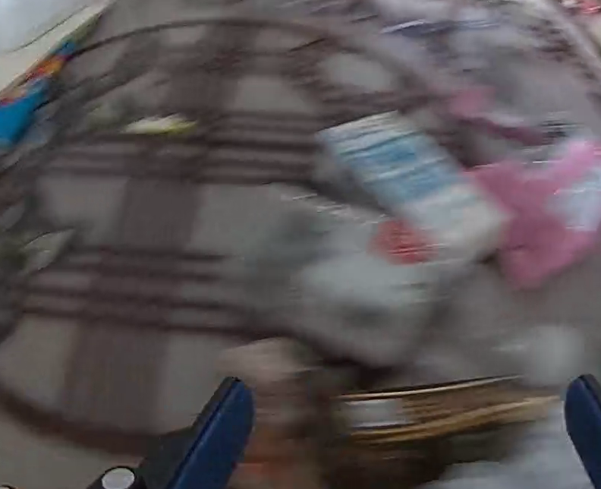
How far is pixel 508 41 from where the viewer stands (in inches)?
19.55

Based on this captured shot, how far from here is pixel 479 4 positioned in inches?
22.56

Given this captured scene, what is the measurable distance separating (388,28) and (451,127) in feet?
0.618

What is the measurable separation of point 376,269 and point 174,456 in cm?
13.0

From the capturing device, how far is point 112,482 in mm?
73

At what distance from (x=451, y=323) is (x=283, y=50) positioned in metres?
0.307

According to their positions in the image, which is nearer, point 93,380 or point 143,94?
point 93,380

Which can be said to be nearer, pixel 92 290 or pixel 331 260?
pixel 331 260

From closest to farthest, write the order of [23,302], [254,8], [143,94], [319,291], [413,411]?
[413,411]
[319,291]
[23,302]
[143,94]
[254,8]

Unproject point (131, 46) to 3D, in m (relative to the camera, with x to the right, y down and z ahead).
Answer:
(-0.179, -0.194, 0.420)

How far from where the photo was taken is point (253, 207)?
0.287m

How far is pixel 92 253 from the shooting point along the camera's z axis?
0.850 feet

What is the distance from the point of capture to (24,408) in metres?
0.197

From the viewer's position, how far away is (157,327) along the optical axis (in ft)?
0.759

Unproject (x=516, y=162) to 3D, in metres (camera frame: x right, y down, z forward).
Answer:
(0.127, -0.051, 0.255)

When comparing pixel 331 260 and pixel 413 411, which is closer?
pixel 413 411

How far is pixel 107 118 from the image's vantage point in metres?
0.343

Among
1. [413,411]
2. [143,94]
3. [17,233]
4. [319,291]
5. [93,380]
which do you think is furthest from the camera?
[143,94]

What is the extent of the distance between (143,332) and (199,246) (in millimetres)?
62

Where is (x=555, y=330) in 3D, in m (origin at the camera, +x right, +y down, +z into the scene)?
(0.140, 0.048, 0.228)

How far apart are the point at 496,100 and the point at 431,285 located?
28.2 cm

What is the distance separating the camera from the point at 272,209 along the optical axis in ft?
0.937

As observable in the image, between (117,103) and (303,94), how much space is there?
0.156m
